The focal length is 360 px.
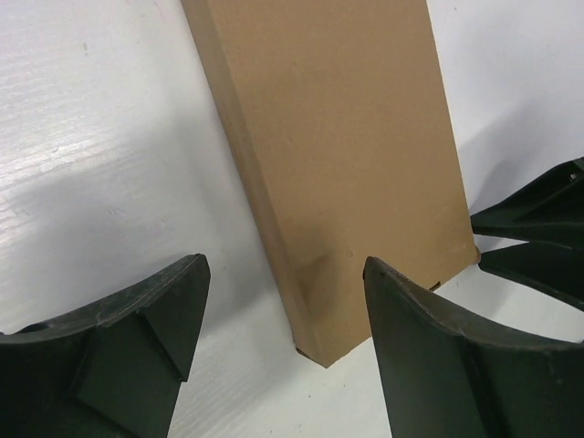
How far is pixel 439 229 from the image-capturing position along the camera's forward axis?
0.21 metres

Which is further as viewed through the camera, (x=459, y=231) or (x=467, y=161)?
(x=467, y=161)

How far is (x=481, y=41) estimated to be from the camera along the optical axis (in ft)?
0.91

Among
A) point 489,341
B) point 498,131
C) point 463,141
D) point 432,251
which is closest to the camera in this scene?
point 489,341

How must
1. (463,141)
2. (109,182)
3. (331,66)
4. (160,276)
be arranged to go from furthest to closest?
(463,141) → (331,66) → (109,182) → (160,276)

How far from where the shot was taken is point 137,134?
15.4 centimetres

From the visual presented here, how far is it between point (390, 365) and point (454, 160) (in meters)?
0.16

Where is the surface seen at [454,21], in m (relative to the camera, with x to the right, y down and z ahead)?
(0.120, -0.147, 0.261)

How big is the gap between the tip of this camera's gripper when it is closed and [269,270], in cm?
4.2

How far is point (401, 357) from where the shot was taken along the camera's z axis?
93 millimetres

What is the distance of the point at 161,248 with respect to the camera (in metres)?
0.16

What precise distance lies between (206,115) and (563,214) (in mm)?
223

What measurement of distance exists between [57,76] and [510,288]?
13.86 inches

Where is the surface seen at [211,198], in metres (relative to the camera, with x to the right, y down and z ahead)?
(-0.039, -0.010, 0.172)

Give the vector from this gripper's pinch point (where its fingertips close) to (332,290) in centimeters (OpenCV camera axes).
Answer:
(2.4, 1.9, 2.7)

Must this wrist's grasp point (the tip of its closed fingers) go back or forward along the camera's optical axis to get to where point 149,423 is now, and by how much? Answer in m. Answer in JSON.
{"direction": "back", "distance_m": 0.057}

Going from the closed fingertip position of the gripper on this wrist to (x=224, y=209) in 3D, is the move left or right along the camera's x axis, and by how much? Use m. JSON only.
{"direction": "left", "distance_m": 0.029}

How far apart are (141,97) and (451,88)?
21.5cm

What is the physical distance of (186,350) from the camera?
12.1 centimetres

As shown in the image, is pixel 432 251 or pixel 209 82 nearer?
pixel 209 82

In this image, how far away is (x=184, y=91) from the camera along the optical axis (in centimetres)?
16.4

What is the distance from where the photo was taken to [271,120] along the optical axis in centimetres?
15.7

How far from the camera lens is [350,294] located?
0.18 metres

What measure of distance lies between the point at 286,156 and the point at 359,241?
58mm

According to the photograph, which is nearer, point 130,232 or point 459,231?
point 130,232

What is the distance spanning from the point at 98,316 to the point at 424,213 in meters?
0.17

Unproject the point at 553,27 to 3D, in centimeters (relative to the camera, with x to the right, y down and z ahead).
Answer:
(25.2, -18.5, 33.9)
